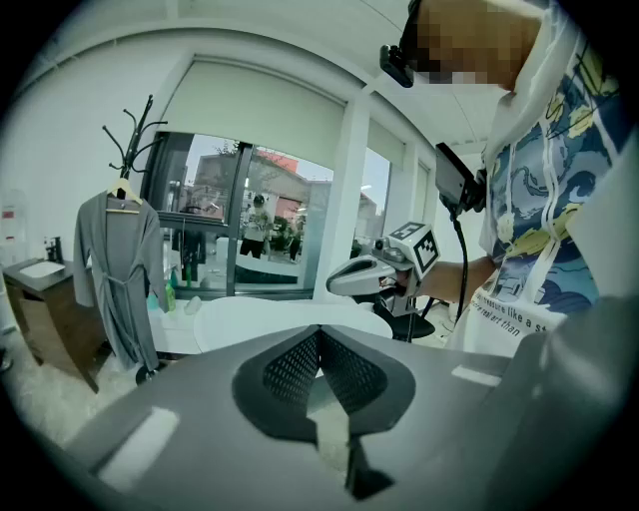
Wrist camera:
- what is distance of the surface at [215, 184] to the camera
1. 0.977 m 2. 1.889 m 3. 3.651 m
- 1
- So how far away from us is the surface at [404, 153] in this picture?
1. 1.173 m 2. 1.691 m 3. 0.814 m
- 2
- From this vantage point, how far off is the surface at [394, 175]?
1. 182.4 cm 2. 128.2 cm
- 1
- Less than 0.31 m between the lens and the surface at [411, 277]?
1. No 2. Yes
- 2
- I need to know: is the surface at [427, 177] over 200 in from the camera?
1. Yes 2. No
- 2
